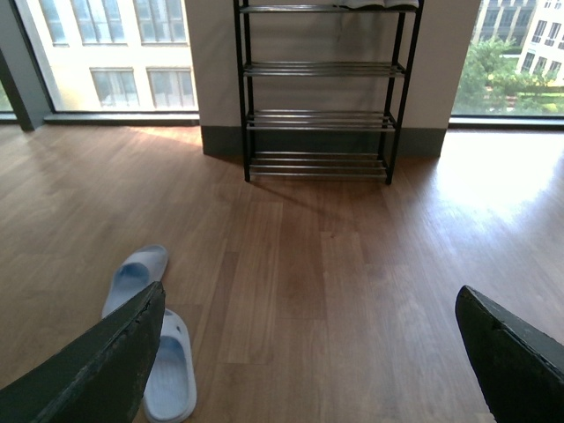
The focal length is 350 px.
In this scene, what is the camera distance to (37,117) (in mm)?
1673

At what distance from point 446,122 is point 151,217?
1100mm

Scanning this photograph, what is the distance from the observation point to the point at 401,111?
3.760 feet

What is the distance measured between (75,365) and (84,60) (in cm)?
197.2

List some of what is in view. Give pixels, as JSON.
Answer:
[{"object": "grey wall pillar", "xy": [212, 71]}, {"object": "shoe rack", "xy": [322, 92]}]

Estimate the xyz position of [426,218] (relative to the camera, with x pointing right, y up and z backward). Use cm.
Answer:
(42.3, -1.0, -102.4)

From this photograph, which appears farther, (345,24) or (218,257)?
(345,24)

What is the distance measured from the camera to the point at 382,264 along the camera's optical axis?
85.4 cm

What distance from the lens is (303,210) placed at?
42.01 inches

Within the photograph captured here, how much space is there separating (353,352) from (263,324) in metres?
0.184

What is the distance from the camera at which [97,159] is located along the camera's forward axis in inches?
54.95

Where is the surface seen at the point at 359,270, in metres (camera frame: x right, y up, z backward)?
(0.184, -0.130, -0.839)

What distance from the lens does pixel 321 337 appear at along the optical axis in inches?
26.85

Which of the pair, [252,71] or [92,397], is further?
[252,71]

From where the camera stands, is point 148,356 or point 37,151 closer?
point 148,356

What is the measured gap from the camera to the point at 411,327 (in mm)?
699

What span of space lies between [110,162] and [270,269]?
0.892 metres

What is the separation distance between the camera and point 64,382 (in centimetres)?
6.2
